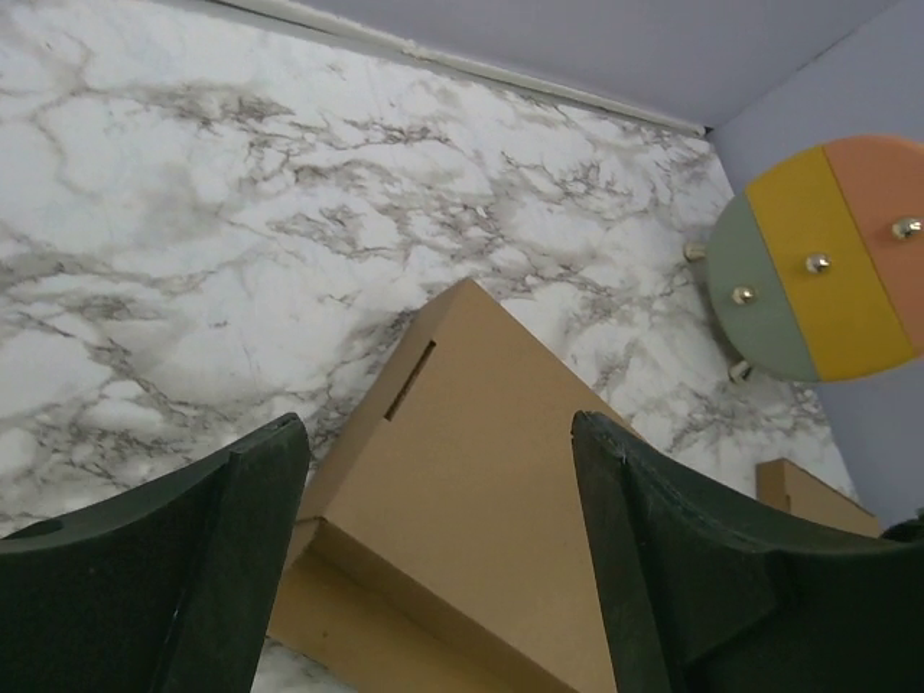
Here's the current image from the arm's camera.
What's the fingertip-to-target distance if the target is the box near (441, 506)?
(A) 0.165 metres
(B) 0.243 metres
(C) 0.112 metres
-> (A)
